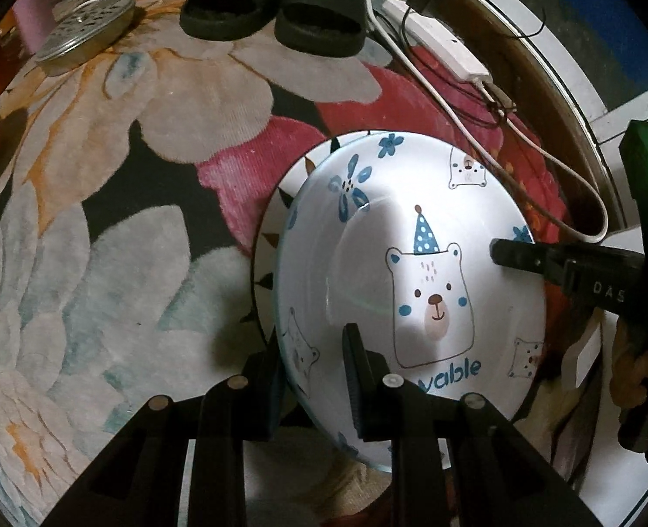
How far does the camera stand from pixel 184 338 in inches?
5.36

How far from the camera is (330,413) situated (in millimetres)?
102

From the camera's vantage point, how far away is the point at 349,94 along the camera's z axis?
0.666 ft

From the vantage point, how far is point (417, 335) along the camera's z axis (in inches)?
5.65

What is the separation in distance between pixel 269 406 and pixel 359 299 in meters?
0.077

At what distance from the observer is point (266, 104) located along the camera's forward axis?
17.8cm

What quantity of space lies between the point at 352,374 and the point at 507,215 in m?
0.153

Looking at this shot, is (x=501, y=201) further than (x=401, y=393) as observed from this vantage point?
Yes

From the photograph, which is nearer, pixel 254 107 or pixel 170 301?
pixel 170 301

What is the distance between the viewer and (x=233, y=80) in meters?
0.173

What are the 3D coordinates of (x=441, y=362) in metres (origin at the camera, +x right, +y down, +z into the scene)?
(0.071, 0.060, 0.143)

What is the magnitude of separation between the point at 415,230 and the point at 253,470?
0.185 metres

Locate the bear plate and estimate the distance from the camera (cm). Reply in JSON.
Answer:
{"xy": [408, 278], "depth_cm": 14.9}

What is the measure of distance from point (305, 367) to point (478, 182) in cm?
15.6

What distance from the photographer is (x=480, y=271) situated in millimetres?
163

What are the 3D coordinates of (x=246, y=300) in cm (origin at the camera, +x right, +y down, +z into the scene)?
(-4.5, 2.2, 15.1)

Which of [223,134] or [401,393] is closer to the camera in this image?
[401,393]

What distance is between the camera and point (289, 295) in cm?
10.5
